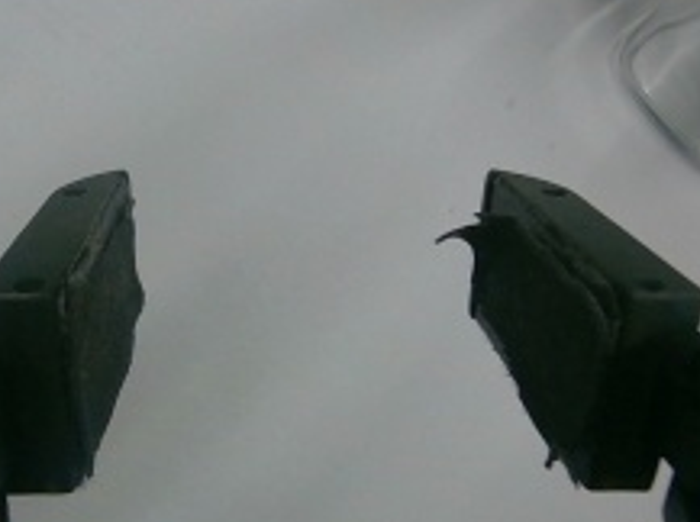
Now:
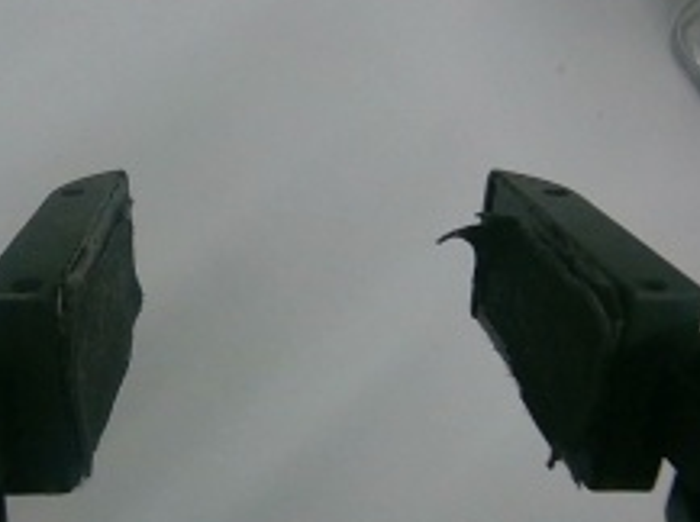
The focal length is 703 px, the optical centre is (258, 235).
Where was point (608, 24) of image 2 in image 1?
[556, 56]
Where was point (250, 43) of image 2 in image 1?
[203, 93]
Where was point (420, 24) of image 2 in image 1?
[372, 65]
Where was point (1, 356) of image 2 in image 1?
on the gripper
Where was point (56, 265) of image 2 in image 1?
on the gripper
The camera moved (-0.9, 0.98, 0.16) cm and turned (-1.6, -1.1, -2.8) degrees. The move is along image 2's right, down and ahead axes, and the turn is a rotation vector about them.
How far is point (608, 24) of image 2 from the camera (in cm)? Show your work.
Match in image 1: (556, 56)
Lens distortion: small
Without the rotation = (556, 56) rotated by (1.6, 1.1, 2.8) degrees = (583, 49)
Shift in x = 583 - 608 = -25 px
Pixels from centre = 583 - 258 = 325 px
Depth = (focal length · move right - pixels from centre · move ahead) / shift = (703 · (-0.9) - 325 · 0.16) / (-25) = (-632.7 - 52) / (-25) = -684.7 / (-25) = 27.4 cm
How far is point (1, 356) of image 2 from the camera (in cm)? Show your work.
Match in image 1: it moves with the camera, so can't triangulate
Depth by eye ≈ 7.6 cm
